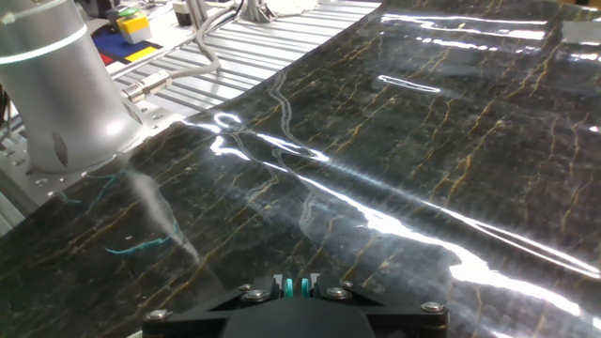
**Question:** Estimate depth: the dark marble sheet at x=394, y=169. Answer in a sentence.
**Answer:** From the viewpoint of this photo, the dark marble sheet at x=394, y=169 is 47.7 cm away.

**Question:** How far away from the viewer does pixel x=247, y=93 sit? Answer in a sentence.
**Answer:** The distance from the camera to pixel x=247, y=93 is 70.1 cm.

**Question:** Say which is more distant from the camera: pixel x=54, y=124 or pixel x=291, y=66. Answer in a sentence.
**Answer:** Looking at pixel x=54, y=124 and pixel x=291, y=66, the one further back is pixel x=291, y=66.

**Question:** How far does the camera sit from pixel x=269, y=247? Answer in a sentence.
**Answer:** Pixel x=269, y=247 appears at a camera distance of 41.3 cm.

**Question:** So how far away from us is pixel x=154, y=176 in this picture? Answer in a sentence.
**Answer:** The camera sees pixel x=154, y=176 at a depth of 54.3 cm.

